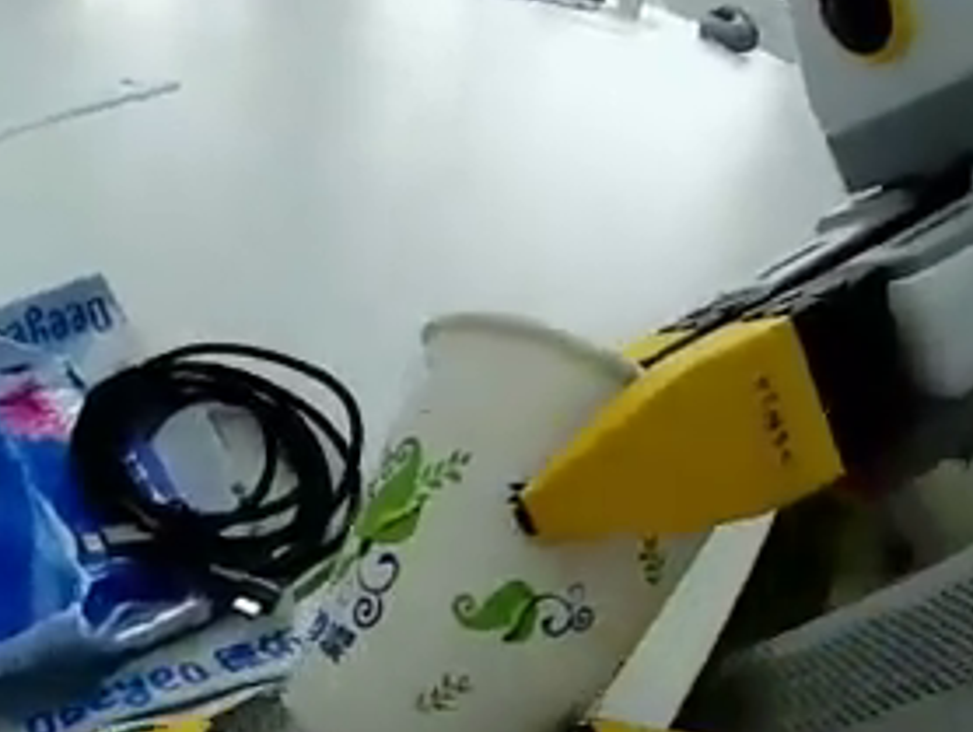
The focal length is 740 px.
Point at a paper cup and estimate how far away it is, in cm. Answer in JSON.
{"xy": [467, 639], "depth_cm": 11.5}
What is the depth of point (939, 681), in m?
0.179
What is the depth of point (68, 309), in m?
0.299
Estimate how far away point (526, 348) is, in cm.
12.1
